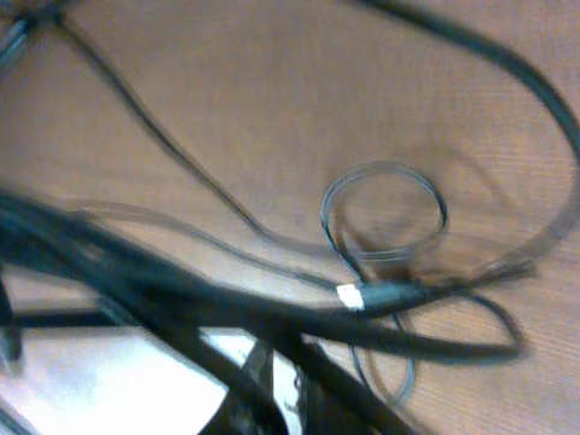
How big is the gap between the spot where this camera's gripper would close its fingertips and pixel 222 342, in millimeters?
235

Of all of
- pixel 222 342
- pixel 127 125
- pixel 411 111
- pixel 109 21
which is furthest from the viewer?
pixel 109 21

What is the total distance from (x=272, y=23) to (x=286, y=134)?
9.1cm

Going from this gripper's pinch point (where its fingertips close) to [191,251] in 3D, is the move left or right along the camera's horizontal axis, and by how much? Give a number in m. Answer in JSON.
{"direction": "left", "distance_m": 0.086}

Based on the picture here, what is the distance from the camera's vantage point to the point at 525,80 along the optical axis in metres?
0.206

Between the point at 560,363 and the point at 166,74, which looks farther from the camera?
the point at 166,74

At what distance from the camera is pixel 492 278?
21.1cm

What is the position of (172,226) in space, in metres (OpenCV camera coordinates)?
(-0.106, 0.008, 0.354)

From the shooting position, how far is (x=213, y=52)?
336 mm

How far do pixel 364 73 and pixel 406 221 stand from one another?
0.335 feet

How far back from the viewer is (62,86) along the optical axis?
18.73 inches

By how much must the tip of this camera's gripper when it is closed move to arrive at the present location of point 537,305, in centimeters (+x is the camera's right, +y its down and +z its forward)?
(12.6, 1.1, 10.4)

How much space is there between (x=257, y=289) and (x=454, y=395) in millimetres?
149

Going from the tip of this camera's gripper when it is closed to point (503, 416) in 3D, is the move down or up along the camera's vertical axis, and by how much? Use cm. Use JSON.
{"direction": "down", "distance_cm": 7.1}

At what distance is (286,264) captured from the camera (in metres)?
0.285

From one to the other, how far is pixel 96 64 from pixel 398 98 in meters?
0.355

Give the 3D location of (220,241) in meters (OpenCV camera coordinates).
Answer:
(-0.056, 0.019, 0.321)

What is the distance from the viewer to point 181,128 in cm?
35.3

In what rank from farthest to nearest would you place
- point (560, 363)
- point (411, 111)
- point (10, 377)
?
point (10, 377)
point (411, 111)
point (560, 363)

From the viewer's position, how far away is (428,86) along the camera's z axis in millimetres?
234

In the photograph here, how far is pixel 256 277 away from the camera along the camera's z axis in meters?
0.300

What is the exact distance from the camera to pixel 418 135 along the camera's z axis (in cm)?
23.6

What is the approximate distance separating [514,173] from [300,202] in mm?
135

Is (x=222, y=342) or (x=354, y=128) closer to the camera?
(x=354, y=128)

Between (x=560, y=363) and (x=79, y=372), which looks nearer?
(x=560, y=363)

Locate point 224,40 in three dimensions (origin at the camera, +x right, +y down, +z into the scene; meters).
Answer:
(-0.055, -0.149, 0.329)

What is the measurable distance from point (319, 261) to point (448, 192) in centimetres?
9.5
